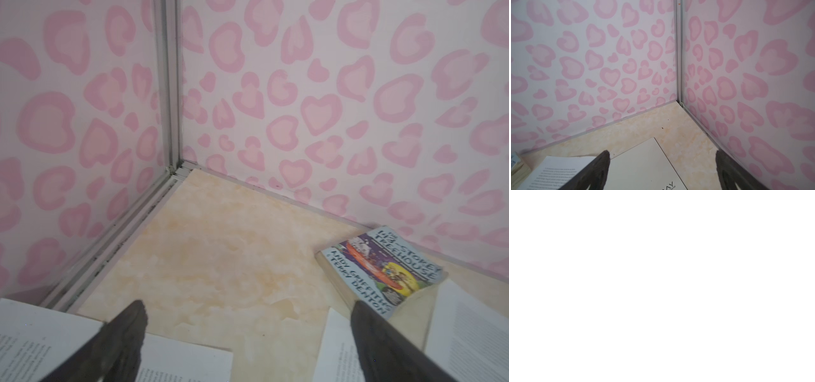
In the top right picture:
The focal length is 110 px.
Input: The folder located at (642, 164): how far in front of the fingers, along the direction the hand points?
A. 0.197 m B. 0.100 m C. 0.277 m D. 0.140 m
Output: D
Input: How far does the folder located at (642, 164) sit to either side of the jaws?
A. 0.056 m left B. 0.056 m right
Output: A
